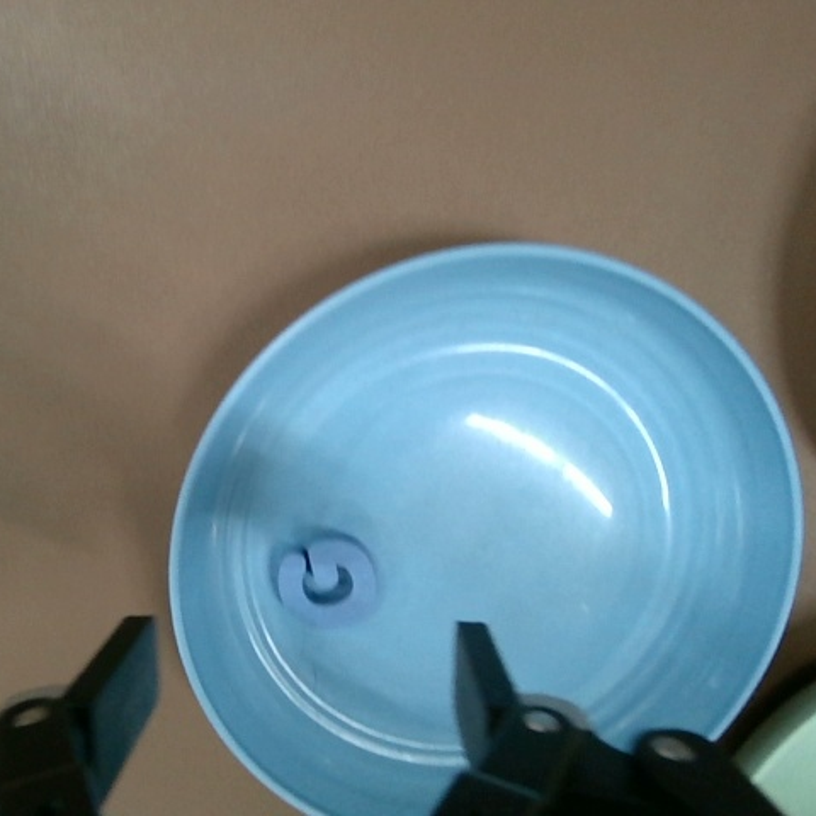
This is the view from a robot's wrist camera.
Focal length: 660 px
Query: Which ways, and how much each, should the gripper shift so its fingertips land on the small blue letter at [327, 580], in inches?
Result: right by 0 inches; up by 0 inches; forward by 2 inches
